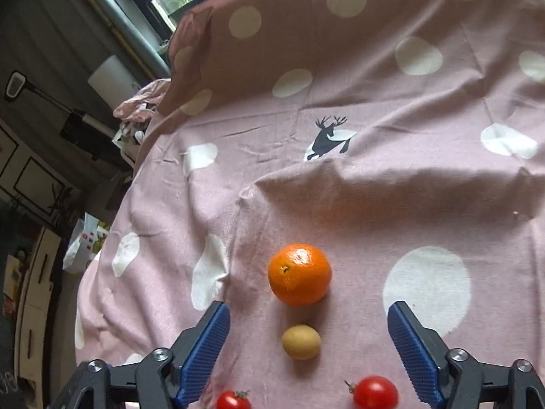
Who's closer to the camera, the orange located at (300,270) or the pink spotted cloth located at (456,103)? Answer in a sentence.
Of the orange located at (300,270) and the pink spotted cloth located at (456,103), the lower depth value goes to the orange.
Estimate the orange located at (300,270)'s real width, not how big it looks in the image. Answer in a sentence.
The true width of the orange located at (300,270) is 44 mm.
